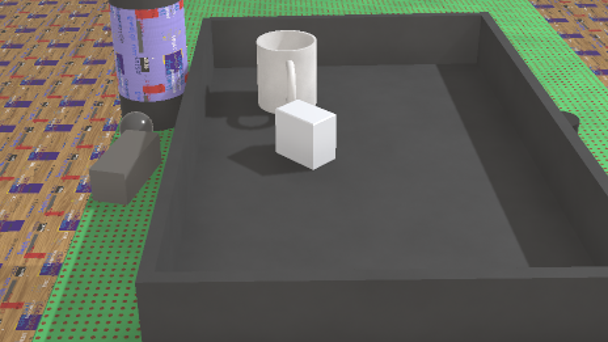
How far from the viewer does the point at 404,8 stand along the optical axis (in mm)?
1375

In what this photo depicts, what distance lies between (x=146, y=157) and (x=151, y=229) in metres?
0.220

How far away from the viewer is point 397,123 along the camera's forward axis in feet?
3.227

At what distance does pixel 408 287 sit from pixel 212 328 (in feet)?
0.495

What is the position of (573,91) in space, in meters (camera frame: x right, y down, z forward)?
(0.354, -0.106, 1.072)

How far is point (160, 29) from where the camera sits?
3.004 ft

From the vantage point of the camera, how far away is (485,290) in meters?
0.607

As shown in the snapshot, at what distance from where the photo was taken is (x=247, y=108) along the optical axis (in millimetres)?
1024

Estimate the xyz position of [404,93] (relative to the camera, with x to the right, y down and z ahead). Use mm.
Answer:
(132, -102, 1061)

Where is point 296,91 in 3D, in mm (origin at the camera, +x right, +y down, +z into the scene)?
(-9, -99, 993)

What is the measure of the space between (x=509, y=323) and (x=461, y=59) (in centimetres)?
59.4

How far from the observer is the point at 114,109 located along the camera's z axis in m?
2.843

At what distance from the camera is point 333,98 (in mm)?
1047

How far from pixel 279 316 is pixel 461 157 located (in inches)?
14.74

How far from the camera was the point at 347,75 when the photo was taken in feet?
3.658

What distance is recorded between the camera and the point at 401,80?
109.8cm

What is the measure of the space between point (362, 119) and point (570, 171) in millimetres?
283
